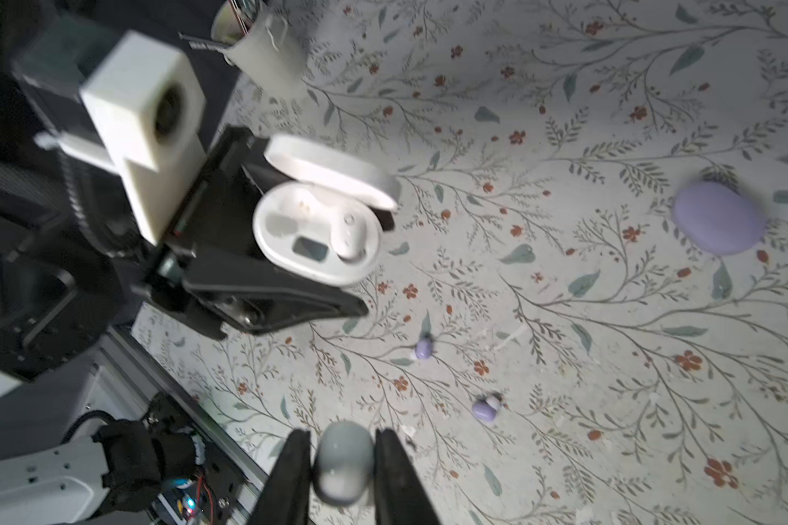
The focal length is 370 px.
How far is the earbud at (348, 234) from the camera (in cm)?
14.9
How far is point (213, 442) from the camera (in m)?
0.516
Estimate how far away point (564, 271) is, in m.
0.363
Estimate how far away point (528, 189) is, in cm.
39.8
